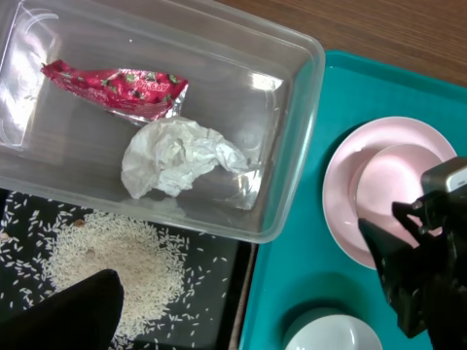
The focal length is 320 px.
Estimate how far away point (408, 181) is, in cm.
39.9
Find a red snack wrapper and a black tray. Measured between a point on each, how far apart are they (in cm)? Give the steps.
Red snack wrapper: at (138, 93), depth ≈ 32.6 cm
Black tray: at (213, 301), depth ≈ 36.7 cm
Offset in the image plane ≈ 24.2 cm
Depth offset = 36.7 - 32.6 = 4.1 cm
Total distance = sqrt(offset in the image plane^2 + depth offset^2) = sqrt(24.2^2 + 4.1^2) = 24.5 cm
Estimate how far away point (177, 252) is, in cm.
35.9
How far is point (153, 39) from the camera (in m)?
0.345
